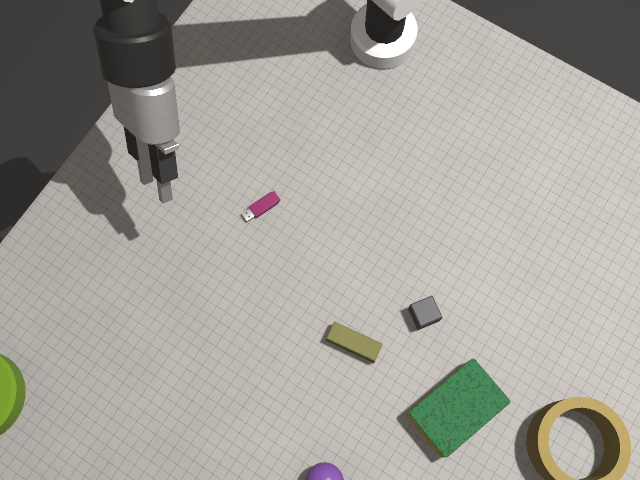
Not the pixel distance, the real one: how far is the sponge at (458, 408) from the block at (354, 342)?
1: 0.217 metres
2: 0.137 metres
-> 2
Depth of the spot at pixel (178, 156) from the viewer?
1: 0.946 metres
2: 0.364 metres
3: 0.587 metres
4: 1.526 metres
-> 1
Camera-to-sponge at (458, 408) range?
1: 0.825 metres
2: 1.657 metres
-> 1
